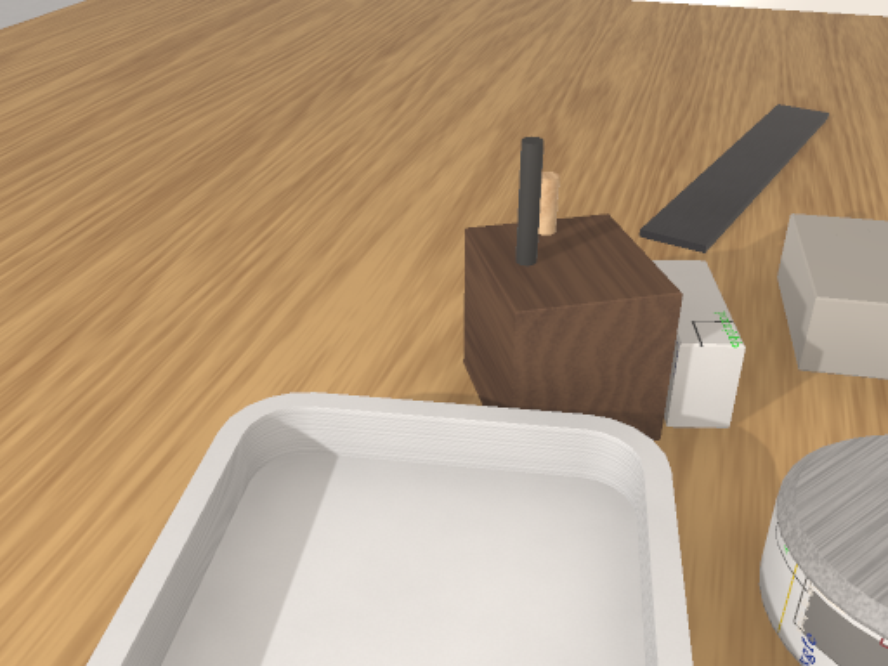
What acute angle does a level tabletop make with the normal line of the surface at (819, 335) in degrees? 0 deg.
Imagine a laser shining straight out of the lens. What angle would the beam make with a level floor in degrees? 32 deg.
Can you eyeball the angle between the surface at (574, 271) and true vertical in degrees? 90 deg.
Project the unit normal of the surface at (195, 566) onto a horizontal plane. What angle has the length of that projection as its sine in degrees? 90 deg.
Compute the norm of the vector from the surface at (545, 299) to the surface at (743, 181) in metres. 0.273 m.
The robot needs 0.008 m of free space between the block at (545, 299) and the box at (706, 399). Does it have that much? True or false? False.
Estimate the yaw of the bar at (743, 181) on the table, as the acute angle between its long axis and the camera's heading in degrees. 33 deg.
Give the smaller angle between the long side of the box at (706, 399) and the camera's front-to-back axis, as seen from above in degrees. 2 deg.
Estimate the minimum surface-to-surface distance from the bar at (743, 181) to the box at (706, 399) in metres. 0.079 m.
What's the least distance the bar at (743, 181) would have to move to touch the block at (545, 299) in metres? 0.106 m.
